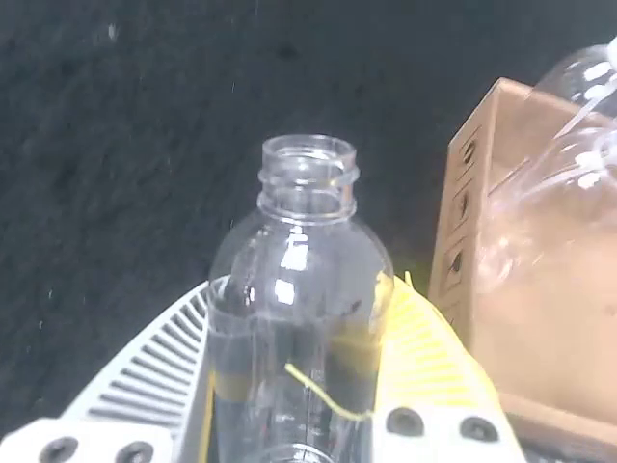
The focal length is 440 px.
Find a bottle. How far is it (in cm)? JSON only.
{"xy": [299, 293], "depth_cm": 9.2}
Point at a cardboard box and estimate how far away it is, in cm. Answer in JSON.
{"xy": [557, 395], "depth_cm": 21.8}
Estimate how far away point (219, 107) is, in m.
0.279
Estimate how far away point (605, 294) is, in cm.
24.9
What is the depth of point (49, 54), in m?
0.280
